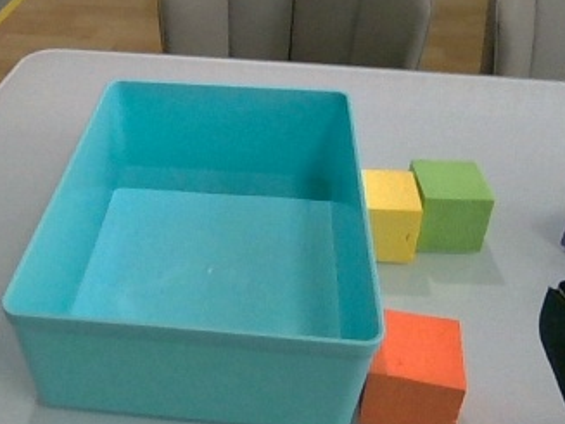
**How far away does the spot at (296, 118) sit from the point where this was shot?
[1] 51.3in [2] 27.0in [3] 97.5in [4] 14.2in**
[2] 27.0in

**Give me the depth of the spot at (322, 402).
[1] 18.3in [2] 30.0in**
[1] 18.3in

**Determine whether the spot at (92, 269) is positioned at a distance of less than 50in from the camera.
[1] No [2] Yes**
[2] Yes

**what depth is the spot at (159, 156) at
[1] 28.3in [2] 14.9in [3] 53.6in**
[1] 28.3in

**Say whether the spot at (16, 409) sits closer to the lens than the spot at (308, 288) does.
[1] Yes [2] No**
[1] Yes

